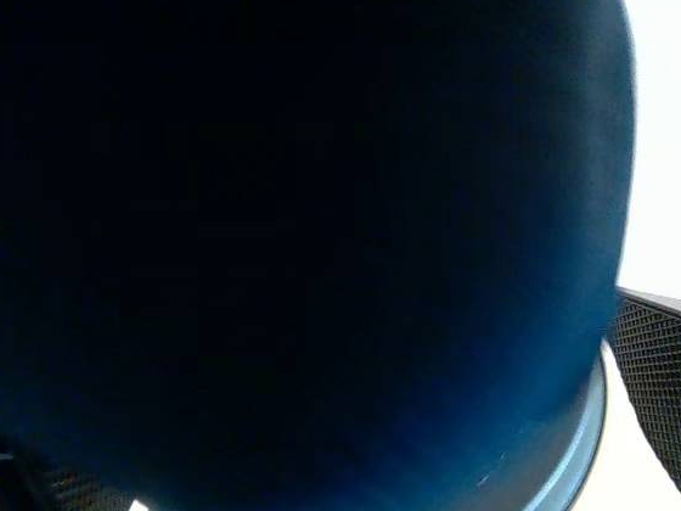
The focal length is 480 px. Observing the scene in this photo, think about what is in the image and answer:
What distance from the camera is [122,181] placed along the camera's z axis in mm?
65

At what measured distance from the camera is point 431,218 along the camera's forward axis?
7.2cm

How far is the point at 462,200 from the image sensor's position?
7.3 cm

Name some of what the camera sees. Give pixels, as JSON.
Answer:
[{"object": "navy cloth", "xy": [292, 235]}]

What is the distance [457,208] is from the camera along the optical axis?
2.86 inches
